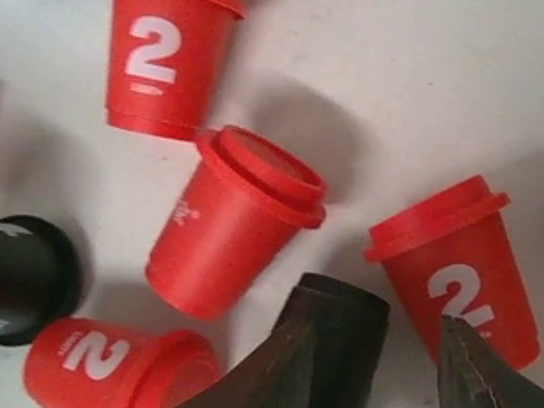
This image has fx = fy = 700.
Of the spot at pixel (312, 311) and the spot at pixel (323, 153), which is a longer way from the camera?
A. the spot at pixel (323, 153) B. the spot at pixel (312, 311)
A
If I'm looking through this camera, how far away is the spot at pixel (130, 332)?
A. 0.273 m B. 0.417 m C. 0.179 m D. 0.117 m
C
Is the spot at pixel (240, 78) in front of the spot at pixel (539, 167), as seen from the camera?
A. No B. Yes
A
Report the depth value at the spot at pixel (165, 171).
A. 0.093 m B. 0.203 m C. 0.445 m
B
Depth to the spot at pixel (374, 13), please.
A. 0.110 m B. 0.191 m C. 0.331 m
B
